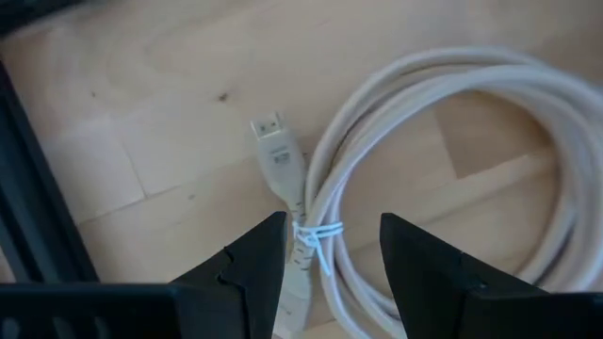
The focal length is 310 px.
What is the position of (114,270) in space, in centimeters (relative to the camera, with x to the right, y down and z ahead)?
(-9.8, 5.1, 15.6)

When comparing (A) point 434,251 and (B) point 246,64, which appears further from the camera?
(B) point 246,64

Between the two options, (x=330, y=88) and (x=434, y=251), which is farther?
(x=330, y=88)

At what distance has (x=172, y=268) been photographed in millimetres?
155

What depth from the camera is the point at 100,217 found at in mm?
153

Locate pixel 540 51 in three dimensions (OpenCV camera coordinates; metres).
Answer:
(0.110, -0.056, 0.140)

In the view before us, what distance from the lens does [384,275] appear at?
0.502 ft

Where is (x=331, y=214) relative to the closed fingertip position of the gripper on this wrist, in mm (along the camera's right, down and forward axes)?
(2, 0, 28)

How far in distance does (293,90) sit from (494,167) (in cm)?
10.3

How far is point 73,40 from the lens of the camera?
14.4cm

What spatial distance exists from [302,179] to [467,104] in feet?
0.281

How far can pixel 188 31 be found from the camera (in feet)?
0.467

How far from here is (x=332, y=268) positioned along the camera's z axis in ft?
0.462

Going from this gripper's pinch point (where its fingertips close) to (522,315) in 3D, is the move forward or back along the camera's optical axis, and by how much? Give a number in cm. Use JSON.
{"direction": "back", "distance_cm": 6.5}

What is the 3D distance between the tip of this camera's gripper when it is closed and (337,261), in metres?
0.041

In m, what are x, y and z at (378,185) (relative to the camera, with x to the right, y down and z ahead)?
(0.036, 0.006, 0.149)

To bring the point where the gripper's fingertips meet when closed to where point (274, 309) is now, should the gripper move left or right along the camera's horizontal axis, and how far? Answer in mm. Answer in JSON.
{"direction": "left", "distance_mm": 19}

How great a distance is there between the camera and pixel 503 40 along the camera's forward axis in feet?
0.459

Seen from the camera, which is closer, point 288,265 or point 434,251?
point 434,251

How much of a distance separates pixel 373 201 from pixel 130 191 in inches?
4.77

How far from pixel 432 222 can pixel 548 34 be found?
0.102m

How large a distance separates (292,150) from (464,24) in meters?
0.099

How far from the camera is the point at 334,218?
13.9 centimetres

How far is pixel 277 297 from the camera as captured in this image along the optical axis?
0.298ft

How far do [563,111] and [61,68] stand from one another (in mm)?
237
